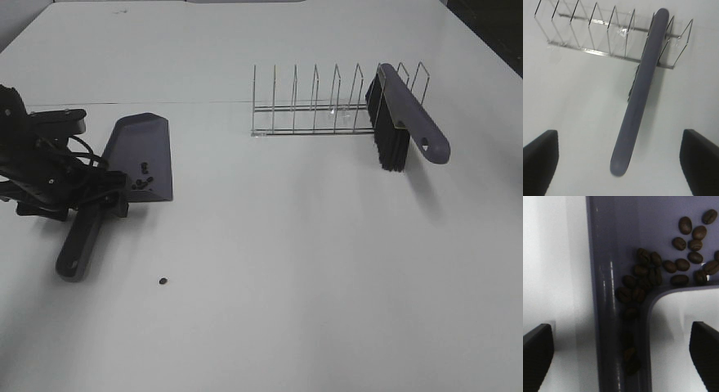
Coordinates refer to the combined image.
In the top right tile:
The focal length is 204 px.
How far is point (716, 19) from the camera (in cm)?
49.8
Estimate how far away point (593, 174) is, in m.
0.426
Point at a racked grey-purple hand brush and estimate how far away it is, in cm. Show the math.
Position in the image: (640, 94)
Edge pixels: (615, 176), (665, 8)
Size in pixels = sqrt((665 - 615)^2 + (176 - 8)^2) = 175 px
True size ≈ 31.3 cm
Depth = focal length * true size / size in pixels = 204 * 31.3 / 175 = 36.5 cm
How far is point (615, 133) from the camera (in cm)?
44.2
